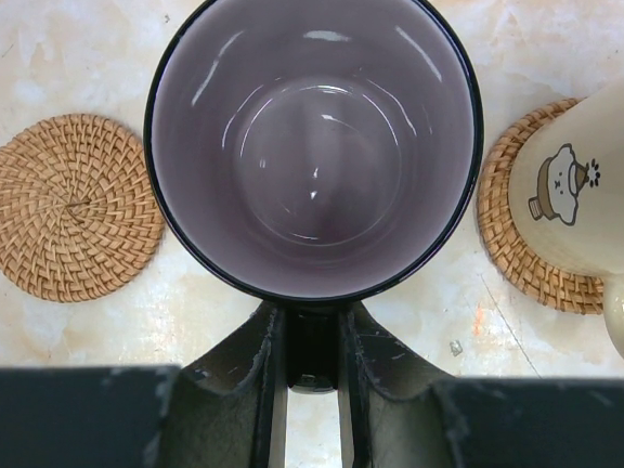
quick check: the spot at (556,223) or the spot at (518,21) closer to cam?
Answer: the spot at (556,223)
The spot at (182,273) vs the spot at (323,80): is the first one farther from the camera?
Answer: yes
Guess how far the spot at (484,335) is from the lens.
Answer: about 8.2 in
